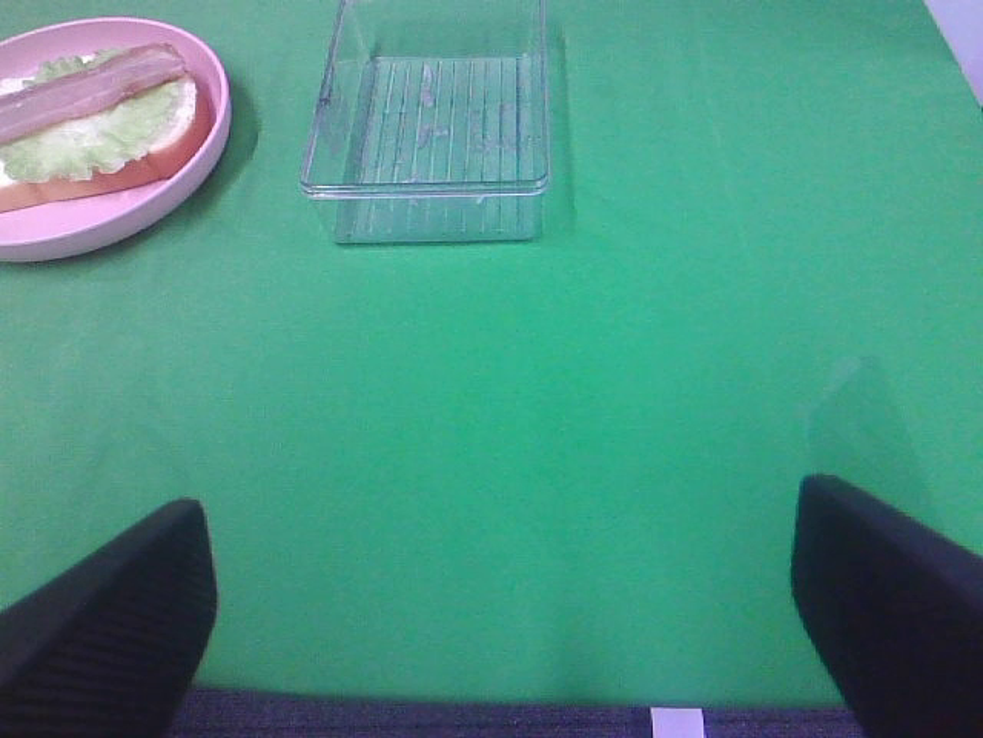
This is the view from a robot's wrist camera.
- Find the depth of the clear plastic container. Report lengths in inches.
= 19.4
